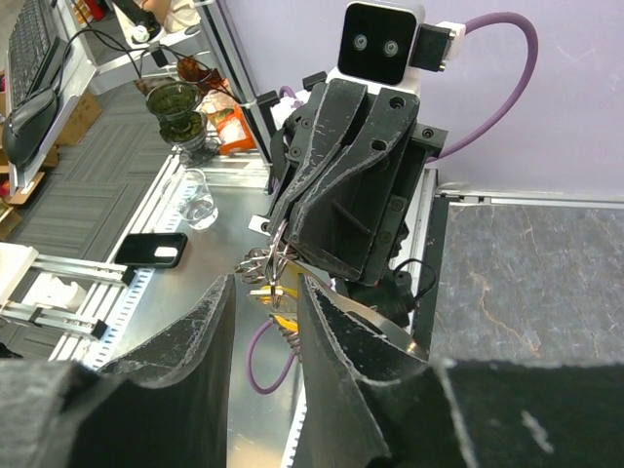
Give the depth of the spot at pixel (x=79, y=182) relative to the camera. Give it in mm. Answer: 2384 mm
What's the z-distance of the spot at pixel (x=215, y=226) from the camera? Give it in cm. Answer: 79.6 cm
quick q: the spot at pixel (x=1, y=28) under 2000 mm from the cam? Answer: No
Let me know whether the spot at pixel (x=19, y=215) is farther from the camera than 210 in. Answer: No
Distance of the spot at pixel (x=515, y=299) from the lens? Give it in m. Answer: 0.593 m
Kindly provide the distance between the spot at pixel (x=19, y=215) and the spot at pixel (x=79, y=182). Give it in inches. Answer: 15.6 in
